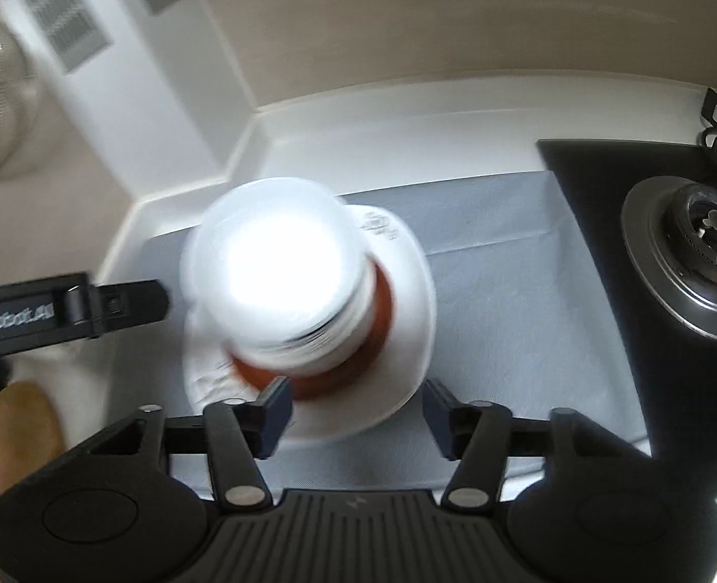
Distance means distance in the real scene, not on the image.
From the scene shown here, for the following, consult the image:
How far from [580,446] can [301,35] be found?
1.601 ft

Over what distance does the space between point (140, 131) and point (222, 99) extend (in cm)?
10.9

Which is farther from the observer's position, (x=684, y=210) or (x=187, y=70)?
(x=187, y=70)

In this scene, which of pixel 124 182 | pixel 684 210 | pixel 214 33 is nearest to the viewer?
pixel 684 210

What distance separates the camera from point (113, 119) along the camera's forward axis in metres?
0.33

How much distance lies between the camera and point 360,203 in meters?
0.39

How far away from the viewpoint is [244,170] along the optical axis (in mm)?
448

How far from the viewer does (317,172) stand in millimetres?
451

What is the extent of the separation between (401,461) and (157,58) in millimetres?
419

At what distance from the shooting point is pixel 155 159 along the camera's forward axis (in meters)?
0.39

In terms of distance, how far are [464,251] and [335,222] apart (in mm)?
140

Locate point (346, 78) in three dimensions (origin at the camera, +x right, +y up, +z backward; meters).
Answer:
(-0.016, 0.276, -0.443)

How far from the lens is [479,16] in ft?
1.14

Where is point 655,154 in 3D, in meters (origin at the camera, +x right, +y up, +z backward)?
(0.367, 0.171, -0.344)

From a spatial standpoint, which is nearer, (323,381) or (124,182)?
(323,381)

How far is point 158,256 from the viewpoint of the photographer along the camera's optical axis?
0.42m

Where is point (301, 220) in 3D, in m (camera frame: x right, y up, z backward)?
(-0.037, 0.046, -0.244)

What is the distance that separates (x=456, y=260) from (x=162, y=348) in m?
0.30

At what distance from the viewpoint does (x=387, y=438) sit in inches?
10.28

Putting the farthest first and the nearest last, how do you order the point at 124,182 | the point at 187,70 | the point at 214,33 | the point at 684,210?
the point at 124,182
the point at 214,33
the point at 187,70
the point at 684,210

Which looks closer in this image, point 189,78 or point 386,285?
point 386,285

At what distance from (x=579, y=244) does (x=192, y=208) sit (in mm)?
433

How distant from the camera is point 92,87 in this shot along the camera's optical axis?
11.54 inches
